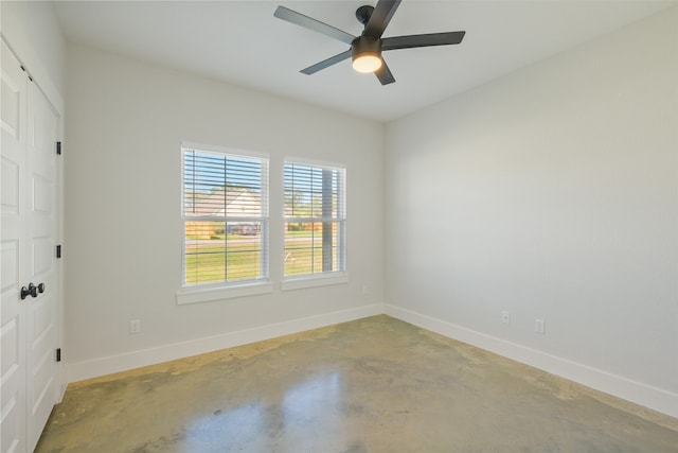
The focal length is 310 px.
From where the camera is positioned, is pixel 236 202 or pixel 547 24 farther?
pixel 236 202

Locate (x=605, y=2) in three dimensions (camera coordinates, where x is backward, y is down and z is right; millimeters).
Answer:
(-2127, -1523, 1815)

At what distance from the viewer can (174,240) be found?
9.97 feet

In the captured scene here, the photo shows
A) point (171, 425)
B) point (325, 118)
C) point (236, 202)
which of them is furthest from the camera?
point (325, 118)

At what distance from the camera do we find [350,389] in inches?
97.8

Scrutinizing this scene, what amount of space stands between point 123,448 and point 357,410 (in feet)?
4.75

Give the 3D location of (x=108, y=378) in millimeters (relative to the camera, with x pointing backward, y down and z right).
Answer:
(-2648, 1285, -1954)

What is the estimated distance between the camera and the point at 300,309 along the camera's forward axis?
12.6 feet

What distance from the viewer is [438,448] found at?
184 cm

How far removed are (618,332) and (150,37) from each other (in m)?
4.37

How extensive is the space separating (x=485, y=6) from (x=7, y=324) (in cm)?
331

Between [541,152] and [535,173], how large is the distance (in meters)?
0.20

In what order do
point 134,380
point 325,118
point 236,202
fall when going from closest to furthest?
1. point 134,380
2. point 236,202
3. point 325,118

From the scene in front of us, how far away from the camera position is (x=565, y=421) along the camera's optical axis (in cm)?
209

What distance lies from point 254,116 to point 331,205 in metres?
1.46

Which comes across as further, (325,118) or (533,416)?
(325,118)

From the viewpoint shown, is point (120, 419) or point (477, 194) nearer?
point (120, 419)

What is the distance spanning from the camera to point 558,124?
2760 millimetres

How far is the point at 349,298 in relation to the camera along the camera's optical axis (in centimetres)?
429

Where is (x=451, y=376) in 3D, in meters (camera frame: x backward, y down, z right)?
(-2.73, 1.31, 0.99)

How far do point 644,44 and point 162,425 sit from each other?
431 cm

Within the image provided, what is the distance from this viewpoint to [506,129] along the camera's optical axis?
3.16 m

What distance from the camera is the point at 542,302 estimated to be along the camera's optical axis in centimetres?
287
